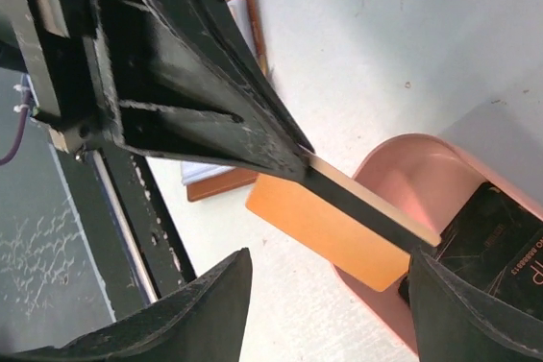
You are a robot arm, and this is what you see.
Would a right-to-left scan of this photo reach the black plastic card @ column 537, row 269 before the thin tan-yellow plastic card @ column 334, row 228?
1: no 2: yes

2

If a vertical crop line were drawn between the black plastic card @ column 537, row 269 and the thin tan-yellow plastic card @ column 334, row 228, which side, right or left, should you keep to retain the black plastic card @ column 537, row 269?
1: left 2: right

2

